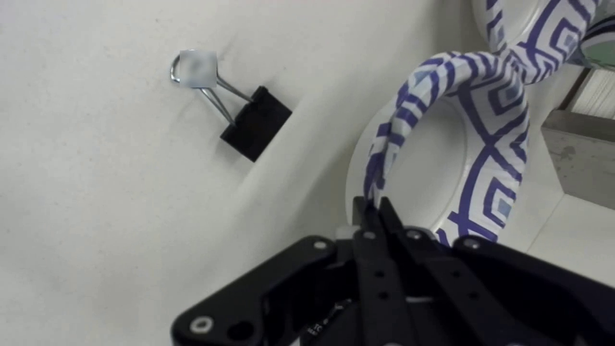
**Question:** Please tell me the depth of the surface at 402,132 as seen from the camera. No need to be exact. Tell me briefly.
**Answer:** Roughly 15 cm.

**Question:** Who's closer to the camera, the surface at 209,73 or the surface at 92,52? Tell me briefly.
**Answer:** The surface at 92,52 is closer.

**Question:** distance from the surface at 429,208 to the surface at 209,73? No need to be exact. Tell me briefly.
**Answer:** I'd say 18 cm.

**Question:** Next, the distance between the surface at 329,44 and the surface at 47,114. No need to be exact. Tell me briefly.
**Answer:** Roughly 13 cm in a straight line.

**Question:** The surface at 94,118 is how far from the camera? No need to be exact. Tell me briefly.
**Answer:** 14 cm from the camera.

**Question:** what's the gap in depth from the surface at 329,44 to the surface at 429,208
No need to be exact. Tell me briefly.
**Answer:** It's 6 cm deeper.

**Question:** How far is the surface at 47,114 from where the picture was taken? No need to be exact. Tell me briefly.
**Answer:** It's roughly 14 cm from the lens.

